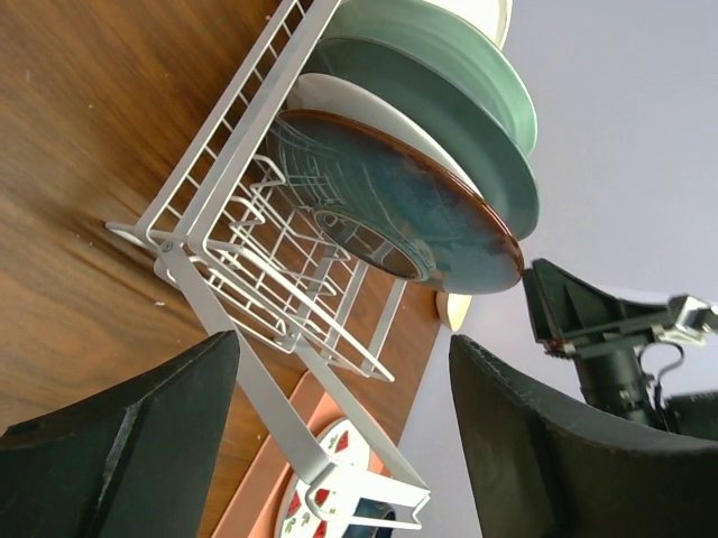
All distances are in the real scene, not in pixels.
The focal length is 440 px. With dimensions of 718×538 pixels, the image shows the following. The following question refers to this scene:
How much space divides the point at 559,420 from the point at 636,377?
396 millimetres

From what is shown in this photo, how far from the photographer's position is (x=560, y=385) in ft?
2.857

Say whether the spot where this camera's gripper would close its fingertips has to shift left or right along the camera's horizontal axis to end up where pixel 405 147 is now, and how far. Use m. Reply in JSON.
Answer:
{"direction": "right", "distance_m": 0.029}

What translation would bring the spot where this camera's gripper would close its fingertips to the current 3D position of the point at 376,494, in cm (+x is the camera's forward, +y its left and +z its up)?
(7.2, -1.3, -8.8)

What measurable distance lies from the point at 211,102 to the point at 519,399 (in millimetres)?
358

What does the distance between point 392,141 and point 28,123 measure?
0.706 feet

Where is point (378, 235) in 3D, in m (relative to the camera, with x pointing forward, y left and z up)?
(0.298, -0.008, 0.025)

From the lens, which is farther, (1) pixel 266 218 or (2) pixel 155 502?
(1) pixel 266 218

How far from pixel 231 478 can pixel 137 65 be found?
1.293ft

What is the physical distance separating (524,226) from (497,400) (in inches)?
9.84

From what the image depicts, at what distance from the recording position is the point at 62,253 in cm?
28.2

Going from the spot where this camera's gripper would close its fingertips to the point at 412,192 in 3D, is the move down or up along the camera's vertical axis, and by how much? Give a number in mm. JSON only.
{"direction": "up", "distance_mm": 70}

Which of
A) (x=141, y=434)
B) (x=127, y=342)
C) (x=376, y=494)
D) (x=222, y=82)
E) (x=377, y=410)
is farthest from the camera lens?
(x=377, y=410)

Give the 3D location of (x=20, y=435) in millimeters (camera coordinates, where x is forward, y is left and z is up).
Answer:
(69, 55, -26)

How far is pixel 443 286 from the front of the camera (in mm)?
333

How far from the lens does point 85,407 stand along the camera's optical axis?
0.085 meters

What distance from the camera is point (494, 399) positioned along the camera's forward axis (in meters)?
0.098

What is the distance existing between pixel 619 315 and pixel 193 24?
1.436ft

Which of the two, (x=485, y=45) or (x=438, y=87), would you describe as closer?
(x=438, y=87)

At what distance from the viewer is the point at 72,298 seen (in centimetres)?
29.2

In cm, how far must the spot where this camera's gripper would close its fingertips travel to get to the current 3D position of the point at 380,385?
61.8

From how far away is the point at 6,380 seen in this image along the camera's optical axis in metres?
0.267

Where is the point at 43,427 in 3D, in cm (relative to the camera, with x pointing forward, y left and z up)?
(7.4, 5.5, -2.6)

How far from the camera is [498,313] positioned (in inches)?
39.37

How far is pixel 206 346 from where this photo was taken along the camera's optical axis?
0.127 meters

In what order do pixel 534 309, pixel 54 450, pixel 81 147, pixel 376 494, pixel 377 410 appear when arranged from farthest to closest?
pixel 377 410
pixel 534 309
pixel 81 147
pixel 376 494
pixel 54 450
